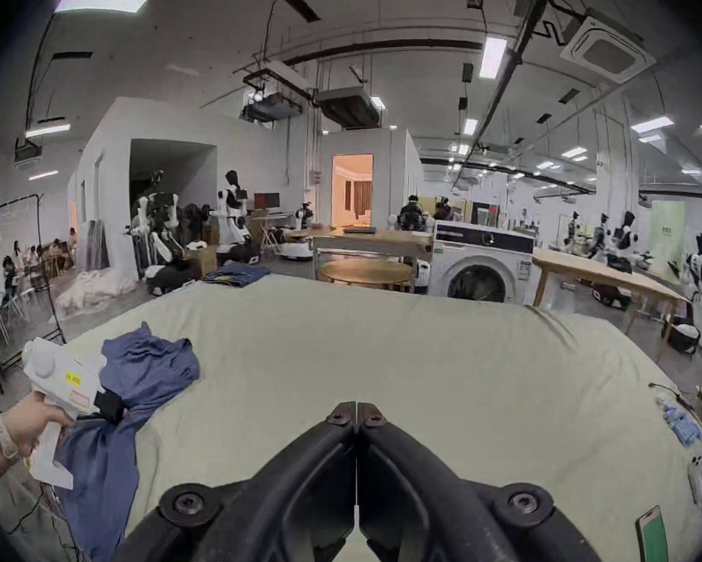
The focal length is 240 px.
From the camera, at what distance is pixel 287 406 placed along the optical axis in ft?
1.235

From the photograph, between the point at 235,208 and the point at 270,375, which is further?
the point at 235,208

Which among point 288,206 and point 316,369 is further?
point 288,206

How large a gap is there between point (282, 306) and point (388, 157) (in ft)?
19.866

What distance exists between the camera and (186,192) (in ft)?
14.858

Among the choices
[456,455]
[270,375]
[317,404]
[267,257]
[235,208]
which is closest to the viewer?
[456,455]

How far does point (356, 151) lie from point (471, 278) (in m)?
5.804

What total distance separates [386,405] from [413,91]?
829.1cm

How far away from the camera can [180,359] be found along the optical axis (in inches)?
17.83

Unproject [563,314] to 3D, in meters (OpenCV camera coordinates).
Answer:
(0.889, 0.122, 0.746)

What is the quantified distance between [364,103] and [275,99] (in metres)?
1.950

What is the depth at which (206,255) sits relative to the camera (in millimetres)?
2846

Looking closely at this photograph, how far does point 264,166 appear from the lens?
5.379 metres

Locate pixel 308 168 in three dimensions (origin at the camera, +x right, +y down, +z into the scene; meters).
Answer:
(-1.121, -2.953, 5.856)

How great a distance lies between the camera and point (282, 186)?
6023mm

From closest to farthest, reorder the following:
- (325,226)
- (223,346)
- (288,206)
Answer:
1. (223,346)
2. (325,226)
3. (288,206)

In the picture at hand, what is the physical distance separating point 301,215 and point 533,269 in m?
3.330

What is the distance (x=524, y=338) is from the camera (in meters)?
0.595

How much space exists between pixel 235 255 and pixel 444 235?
10.437 ft

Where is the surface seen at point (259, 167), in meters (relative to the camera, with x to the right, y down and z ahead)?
(-2.214, -2.786, 5.243)

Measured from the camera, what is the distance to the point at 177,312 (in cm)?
69.5

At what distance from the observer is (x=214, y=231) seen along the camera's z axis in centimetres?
437.4

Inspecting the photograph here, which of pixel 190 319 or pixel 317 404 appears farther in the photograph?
pixel 190 319
